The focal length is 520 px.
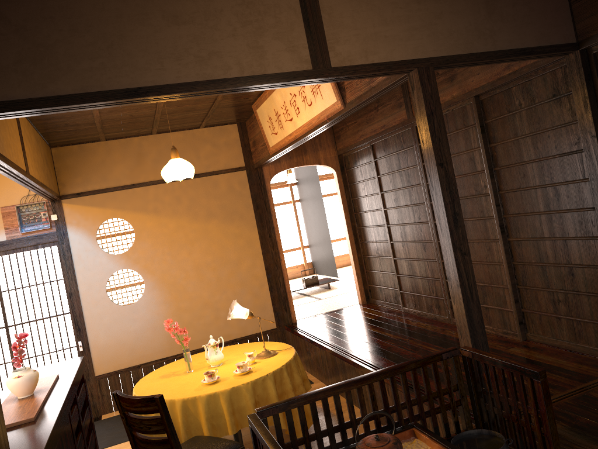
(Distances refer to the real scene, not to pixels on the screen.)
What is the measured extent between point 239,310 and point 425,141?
318 centimetres

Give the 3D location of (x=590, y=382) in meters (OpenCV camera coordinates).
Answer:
(1.77, 1.05, 3.15)

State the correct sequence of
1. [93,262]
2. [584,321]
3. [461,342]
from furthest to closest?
1. [93,262]
2. [584,321]
3. [461,342]

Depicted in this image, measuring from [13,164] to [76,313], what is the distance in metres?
2.77

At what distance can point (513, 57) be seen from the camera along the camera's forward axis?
3018 millimetres

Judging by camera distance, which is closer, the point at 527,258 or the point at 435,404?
the point at 435,404

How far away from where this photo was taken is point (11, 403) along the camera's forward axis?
3.15 meters

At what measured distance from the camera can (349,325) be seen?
5805mm

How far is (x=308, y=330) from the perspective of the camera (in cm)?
600

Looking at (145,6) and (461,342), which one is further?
(461,342)

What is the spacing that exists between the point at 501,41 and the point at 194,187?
4.13 metres

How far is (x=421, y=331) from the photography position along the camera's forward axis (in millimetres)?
5018

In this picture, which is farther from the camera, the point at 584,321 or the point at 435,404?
the point at 584,321

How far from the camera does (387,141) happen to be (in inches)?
221

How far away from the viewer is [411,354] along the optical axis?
4.36 m

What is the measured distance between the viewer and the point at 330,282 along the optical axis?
341 inches

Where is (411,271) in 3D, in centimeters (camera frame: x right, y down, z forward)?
(123, 68, 565)

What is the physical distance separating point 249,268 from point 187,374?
2346 mm

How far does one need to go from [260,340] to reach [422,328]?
2.16 metres

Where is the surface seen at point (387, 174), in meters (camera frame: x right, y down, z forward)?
(0.98, -0.39, 5.72)

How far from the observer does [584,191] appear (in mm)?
3406

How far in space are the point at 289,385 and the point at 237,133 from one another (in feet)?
11.6

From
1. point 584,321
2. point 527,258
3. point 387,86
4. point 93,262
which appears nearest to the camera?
point 387,86
